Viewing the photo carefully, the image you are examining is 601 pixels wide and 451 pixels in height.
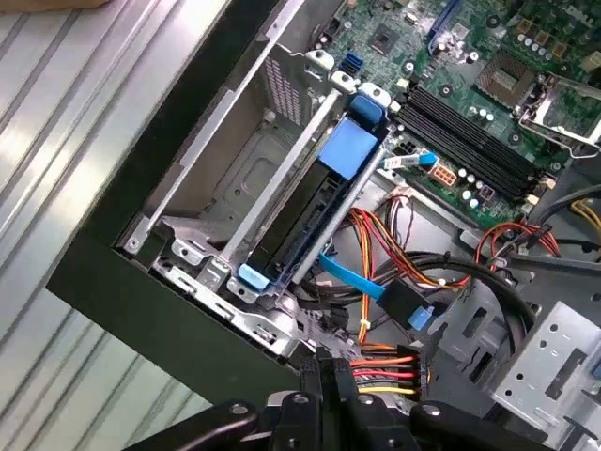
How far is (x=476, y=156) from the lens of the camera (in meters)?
0.322

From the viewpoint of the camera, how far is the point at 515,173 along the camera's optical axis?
1.056 ft

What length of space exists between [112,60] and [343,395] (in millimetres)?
375

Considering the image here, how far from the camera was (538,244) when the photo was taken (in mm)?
294

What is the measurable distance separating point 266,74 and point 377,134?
3.91 inches

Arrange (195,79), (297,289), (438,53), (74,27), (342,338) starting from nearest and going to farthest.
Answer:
1. (195,79)
2. (342,338)
3. (297,289)
4. (438,53)
5. (74,27)

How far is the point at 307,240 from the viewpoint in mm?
200

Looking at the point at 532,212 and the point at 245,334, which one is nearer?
the point at 245,334

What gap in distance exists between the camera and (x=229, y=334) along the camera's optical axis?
0.586 feet

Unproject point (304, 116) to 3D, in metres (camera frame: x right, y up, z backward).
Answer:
(0.003, 0.089, -0.287)

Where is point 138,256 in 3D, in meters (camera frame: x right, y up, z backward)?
(-0.080, -0.013, -0.183)

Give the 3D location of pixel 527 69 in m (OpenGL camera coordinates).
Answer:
(0.201, 0.143, -0.326)

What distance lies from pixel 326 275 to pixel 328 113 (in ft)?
0.595

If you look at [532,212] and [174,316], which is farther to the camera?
[532,212]

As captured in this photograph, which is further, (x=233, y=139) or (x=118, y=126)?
(x=118, y=126)

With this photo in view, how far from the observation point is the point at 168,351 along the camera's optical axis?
0.589ft

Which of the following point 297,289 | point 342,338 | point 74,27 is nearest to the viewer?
point 342,338

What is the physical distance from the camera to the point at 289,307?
0.267 m

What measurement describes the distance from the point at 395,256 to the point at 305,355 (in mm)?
124

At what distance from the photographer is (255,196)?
34.7 cm

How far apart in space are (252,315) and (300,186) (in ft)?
0.232

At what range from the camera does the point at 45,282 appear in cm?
35.9
